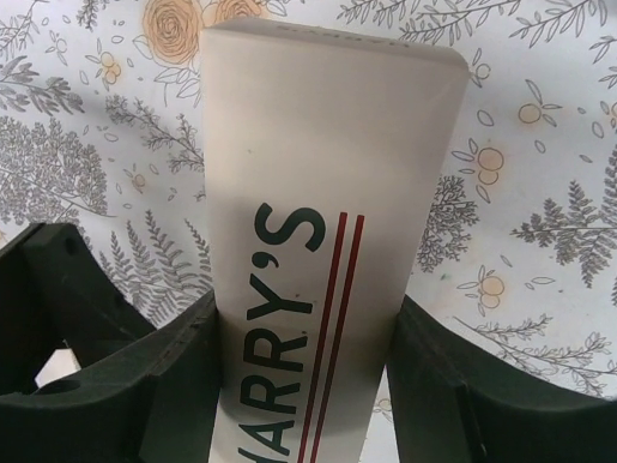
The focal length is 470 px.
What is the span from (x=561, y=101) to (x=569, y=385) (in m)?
0.131

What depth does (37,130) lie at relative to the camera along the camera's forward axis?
0.316m

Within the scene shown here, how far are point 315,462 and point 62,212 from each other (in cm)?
26.9

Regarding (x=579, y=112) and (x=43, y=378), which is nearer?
(x=579, y=112)

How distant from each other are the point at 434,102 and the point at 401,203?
0.022 metres

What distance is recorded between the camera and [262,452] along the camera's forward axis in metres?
0.139

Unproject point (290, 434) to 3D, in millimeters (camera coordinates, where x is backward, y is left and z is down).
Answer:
(-134, 5, 58)

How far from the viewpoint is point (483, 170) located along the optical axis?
21.1cm

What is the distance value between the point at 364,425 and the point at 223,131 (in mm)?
93

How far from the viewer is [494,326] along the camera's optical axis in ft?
0.747

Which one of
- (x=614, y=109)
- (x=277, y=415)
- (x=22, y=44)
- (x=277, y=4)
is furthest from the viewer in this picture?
(x=22, y=44)

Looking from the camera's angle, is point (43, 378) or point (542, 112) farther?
point (43, 378)

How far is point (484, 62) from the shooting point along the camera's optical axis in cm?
19.9

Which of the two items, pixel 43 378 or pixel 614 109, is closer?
pixel 614 109

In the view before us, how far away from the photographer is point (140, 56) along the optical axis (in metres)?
0.267

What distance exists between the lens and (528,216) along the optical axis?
0.208 m

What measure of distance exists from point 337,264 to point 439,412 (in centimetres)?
3.8

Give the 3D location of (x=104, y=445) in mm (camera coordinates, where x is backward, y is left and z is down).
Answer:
(-61, 27, 28)

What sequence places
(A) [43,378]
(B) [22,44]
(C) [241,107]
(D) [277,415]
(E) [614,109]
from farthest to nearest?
1. (A) [43,378]
2. (B) [22,44]
3. (E) [614,109]
4. (D) [277,415]
5. (C) [241,107]

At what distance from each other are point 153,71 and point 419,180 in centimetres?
21.7

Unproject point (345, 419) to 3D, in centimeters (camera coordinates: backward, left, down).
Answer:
(-13.3, -1.1, 5.4)

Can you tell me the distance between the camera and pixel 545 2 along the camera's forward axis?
18.5cm

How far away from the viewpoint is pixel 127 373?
0.268ft
